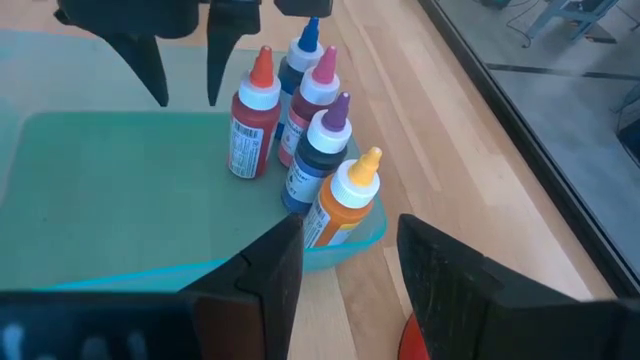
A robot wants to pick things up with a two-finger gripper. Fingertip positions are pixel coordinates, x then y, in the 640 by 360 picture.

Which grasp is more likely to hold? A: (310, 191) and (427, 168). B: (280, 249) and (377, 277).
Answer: A

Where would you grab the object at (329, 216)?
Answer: [[350, 137], [387, 235]]

